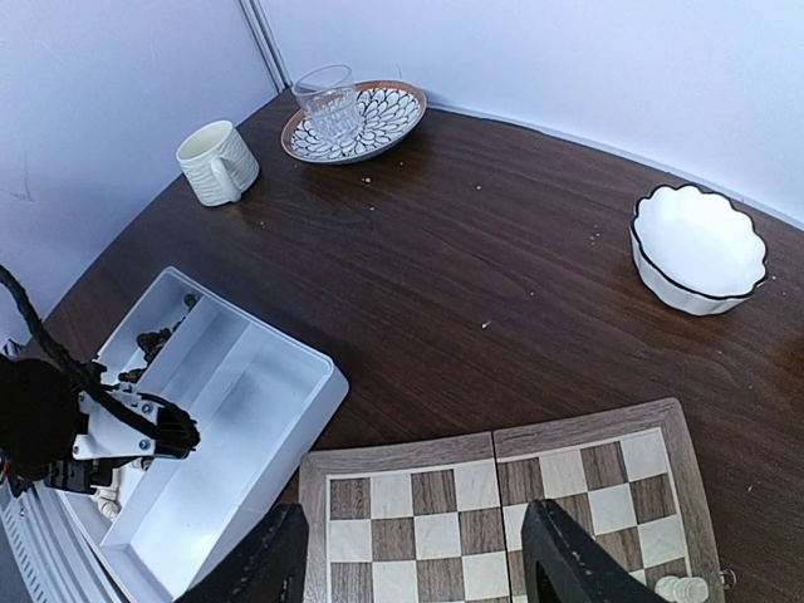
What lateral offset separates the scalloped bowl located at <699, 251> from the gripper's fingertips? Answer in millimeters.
281 mm right.
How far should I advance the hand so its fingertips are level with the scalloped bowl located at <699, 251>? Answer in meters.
0.275 m.
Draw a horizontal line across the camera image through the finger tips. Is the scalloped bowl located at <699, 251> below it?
No.
